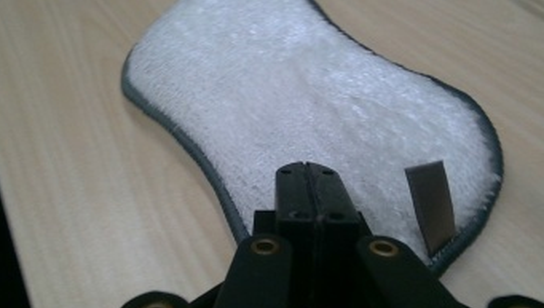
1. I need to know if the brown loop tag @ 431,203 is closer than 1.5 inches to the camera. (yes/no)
no
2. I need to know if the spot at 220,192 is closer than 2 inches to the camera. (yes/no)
no
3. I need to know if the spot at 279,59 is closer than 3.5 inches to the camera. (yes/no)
no
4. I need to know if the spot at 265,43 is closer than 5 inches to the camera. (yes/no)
no
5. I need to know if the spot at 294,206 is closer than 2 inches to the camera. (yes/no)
no
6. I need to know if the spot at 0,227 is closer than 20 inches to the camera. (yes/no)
yes
